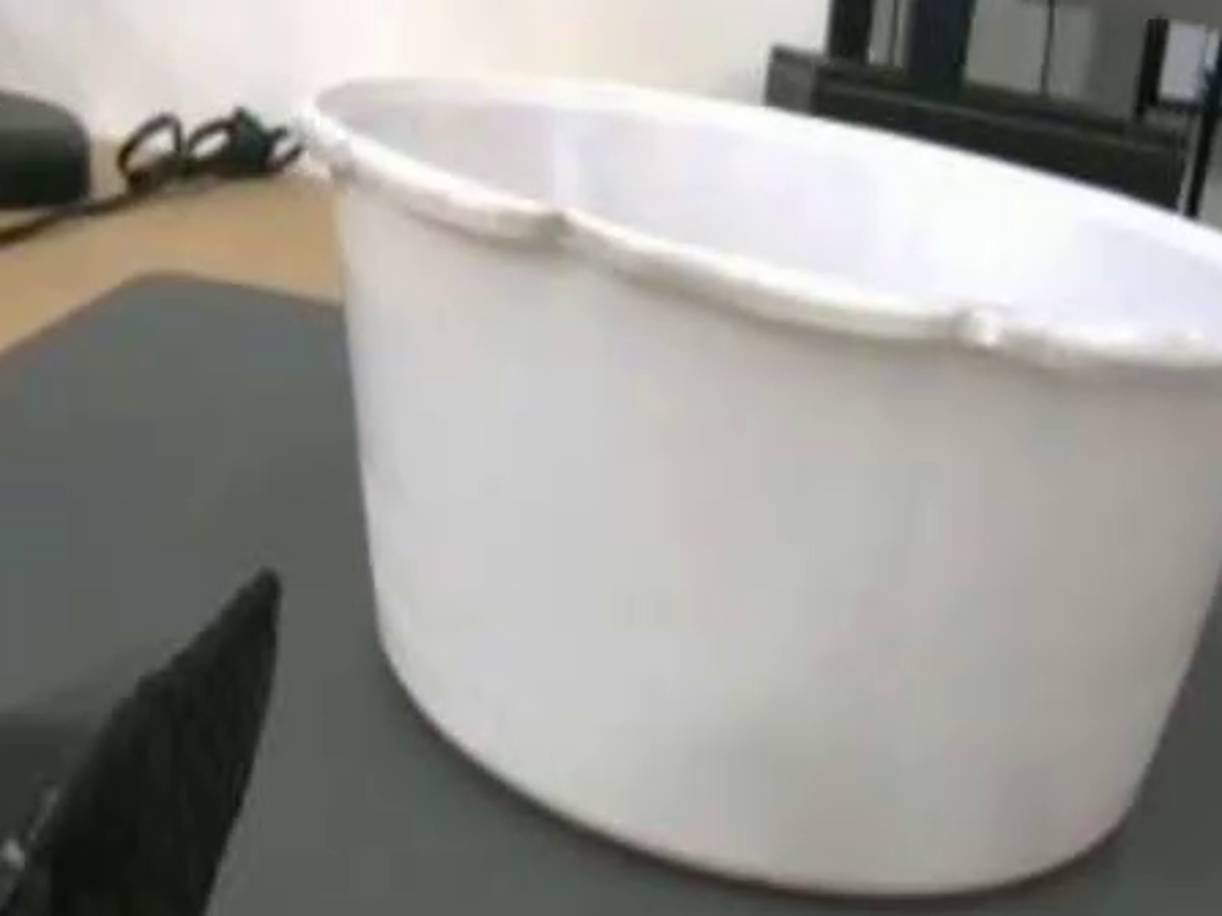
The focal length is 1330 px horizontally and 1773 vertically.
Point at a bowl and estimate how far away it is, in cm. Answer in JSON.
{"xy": [818, 488], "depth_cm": 22.9}
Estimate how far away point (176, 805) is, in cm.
10.9
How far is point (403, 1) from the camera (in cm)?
78.8
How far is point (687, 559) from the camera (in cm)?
23.9
